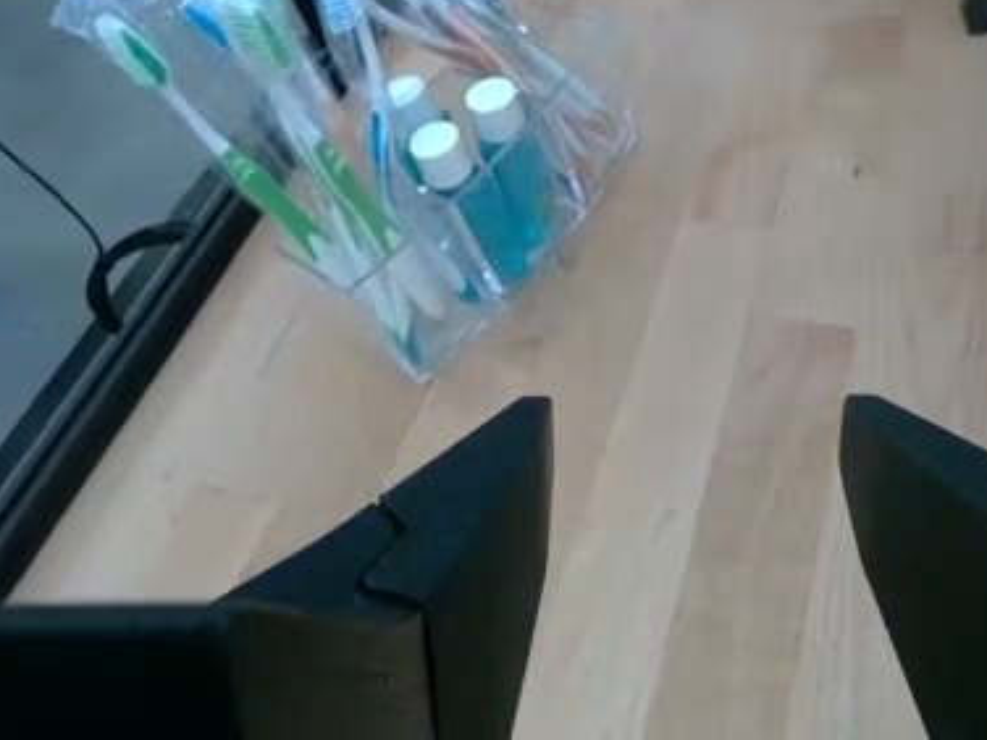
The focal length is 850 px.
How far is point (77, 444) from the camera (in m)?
0.41
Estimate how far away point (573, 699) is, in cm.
31.0
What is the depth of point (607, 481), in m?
0.36
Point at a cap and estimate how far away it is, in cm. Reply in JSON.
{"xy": [439, 153], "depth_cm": 36.4}
